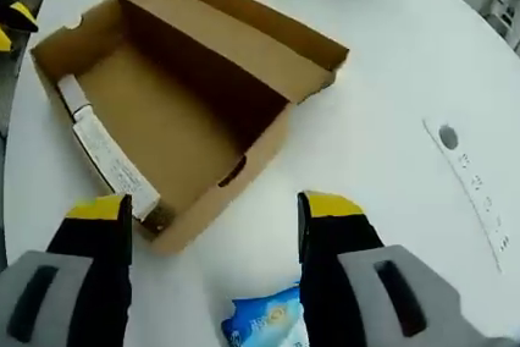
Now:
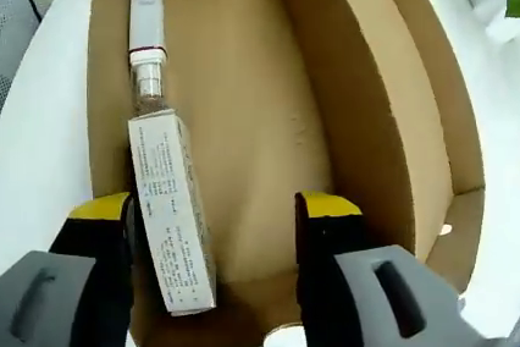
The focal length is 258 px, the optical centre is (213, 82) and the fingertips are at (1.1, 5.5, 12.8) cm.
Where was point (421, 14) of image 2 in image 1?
[242, 5]
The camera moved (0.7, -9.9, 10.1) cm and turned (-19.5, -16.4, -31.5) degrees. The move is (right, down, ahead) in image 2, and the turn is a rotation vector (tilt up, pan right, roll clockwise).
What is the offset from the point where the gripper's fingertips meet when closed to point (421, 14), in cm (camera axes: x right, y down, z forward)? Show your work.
Match in image 1: (242, 5)
Lens distortion: too large to triangulate
Depth ≈ 19.5 cm
Right of the camera ≈ 21.5 cm
Down from the camera ≈ -7.1 cm
Offset = (right, down, depth) − fingertips = (21.5, -7.1, 19.5) − (1.1, 5.5, 12.8) = (20.4, -12.6, 6.7) cm
Between the fingers? no
